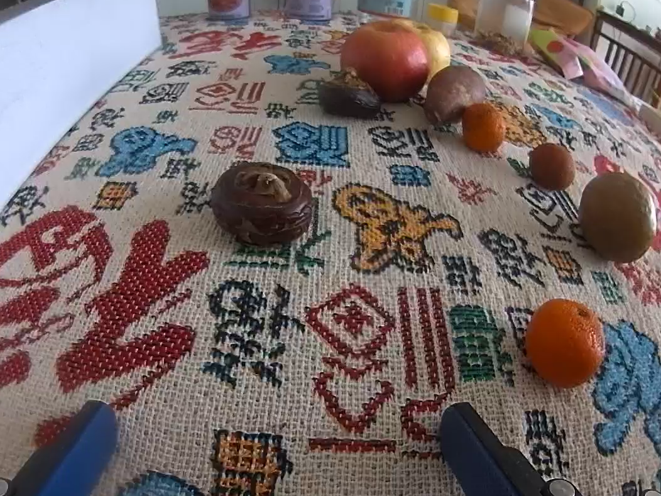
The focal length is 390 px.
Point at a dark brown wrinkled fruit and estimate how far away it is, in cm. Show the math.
Location: (262, 202)
Edge pixels: (209, 200), (313, 209)
Size in pixels = √((313 − 209)² + (209 − 200)²) = 104 px
True size ≈ 4.2 cm
Distance from the camera = focal length × true size / size in pixels = 390 × 4.2 / 104 = 15.8 cm
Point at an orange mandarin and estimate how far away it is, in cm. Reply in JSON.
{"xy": [564, 342], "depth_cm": 10.2}
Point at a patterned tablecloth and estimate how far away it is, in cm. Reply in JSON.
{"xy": [256, 370], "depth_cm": 12.4}
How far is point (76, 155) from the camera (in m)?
0.21
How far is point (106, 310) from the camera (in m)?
0.14
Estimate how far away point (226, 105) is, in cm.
24.7
